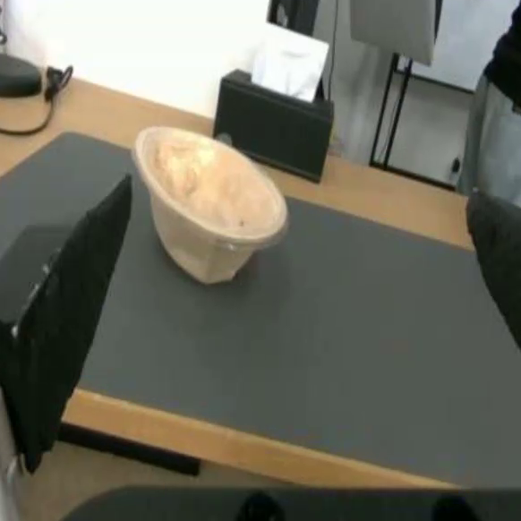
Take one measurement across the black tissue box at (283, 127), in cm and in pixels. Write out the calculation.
Actual size ≈ 19.7 cm
Edges: (217, 105), (328, 143)
Apparent size = √((328 - 217)² + (143 - 105)²) = 117 px
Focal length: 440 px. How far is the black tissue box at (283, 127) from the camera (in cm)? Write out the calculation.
Distance from the camera = focal length · actual size / apparent size = 440 · 19.7 / 117 = 74.1 cm
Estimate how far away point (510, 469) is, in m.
0.343
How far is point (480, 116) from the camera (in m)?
1.496
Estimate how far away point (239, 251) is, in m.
0.405
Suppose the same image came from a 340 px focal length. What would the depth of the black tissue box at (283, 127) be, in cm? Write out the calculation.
Distance from the camera = focal length · actual size / apparent size = 340 · 19.7 / 117 = 57.2 cm
